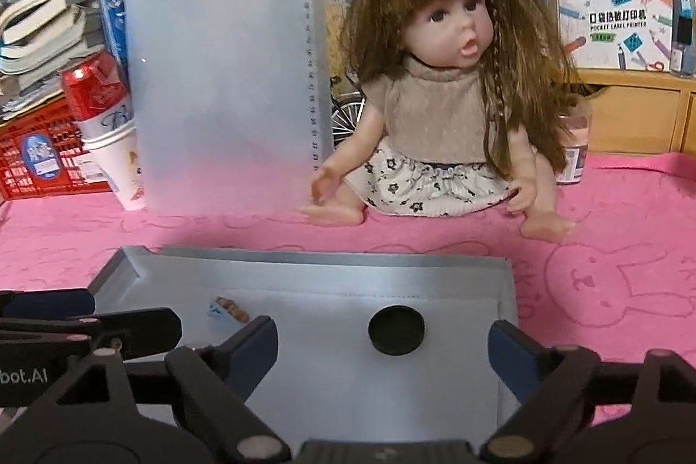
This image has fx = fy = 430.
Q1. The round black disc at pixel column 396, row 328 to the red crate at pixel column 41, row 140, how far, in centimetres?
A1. Taking depth into account, the round black disc at pixel column 396, row 328 and the red crate at pixel column 41, row 140 are 57.2 centimetres apart.

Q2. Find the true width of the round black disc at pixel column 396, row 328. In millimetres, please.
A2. The span of the round black disc at pixel column 396, row 328 from edge to edge is 33 millimetres.

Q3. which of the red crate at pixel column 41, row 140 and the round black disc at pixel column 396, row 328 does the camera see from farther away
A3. Out of the red crate at pixel column 41, row 140 and the round black disc at pixel column 396, row 328, the one further from the camera is the red crate.

